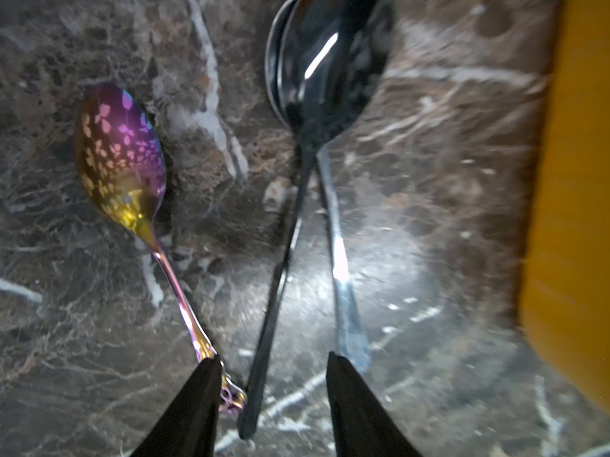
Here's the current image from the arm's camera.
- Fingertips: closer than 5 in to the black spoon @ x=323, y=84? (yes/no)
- yes
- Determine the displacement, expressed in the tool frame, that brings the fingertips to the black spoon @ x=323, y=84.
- 0.7 in right; 3.5 in up; 1.5 in forward
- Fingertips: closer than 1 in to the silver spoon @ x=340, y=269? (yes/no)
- no
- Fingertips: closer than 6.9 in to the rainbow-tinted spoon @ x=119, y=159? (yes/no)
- yes
